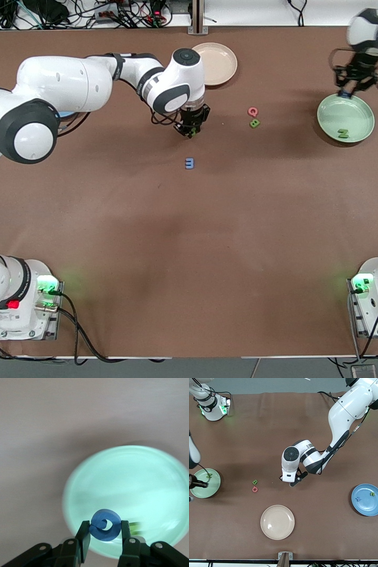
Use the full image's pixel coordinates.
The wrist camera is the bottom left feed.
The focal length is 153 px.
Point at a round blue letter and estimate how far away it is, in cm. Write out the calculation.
Pixel: (105, 525)
Opposite edges: (101, 540), (109, 510)
Apparent size = √((109 − 101)² + (540 − 510)²) = 31 px
Physical size ≈ 3.1 cm
Depth = focal length × physical size ÷ apparent size = 153 × 3.1 ÷ 31 = 15.3 cm
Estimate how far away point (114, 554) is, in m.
0.265
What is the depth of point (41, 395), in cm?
21.2
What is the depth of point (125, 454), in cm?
22.6
